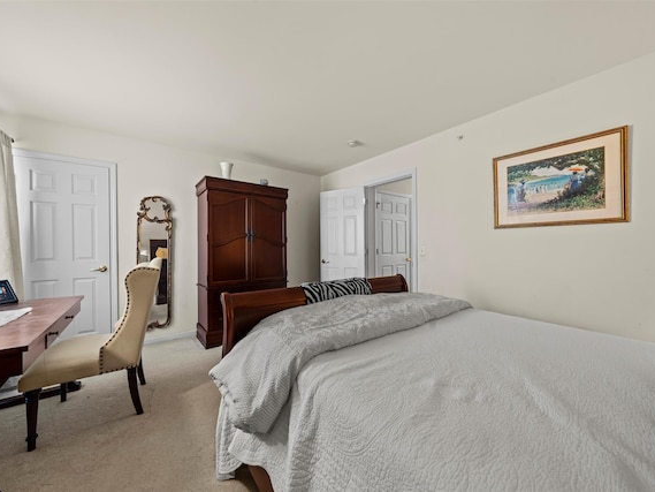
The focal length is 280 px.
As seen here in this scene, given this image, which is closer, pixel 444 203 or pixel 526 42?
pixel 526 42

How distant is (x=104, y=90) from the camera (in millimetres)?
2185

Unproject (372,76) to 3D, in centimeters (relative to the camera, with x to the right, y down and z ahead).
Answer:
(33, -127, 209)

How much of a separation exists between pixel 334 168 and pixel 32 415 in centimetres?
409

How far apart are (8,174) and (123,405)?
225 centimetres

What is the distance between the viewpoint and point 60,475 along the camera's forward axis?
1384 mm

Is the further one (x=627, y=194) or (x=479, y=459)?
(x=627, y=194)

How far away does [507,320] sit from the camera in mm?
1789

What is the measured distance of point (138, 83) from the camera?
2.10 meters

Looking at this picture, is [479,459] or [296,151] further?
[296,151]

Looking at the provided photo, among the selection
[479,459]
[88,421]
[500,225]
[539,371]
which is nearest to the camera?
[479,459]

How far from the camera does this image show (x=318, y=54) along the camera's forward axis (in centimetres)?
184

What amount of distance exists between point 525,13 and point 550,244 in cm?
168

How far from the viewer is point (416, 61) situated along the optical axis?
6.32 ft

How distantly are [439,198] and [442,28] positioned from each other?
176 cm

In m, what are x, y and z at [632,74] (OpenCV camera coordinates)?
(2.09, -1.18, 1.96)

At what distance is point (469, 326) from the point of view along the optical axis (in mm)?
1628

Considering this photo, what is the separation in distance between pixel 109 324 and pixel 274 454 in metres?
2.96

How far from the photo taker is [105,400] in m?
2.04

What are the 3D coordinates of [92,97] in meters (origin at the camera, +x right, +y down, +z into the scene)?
(-1.99, -1.26, 2.28)

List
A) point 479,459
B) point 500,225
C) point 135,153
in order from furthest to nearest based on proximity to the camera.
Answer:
1. point 135,153
2. point 500,225
3. point 479,459

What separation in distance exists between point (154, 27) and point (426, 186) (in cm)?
279

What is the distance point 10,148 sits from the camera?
2.45 metres
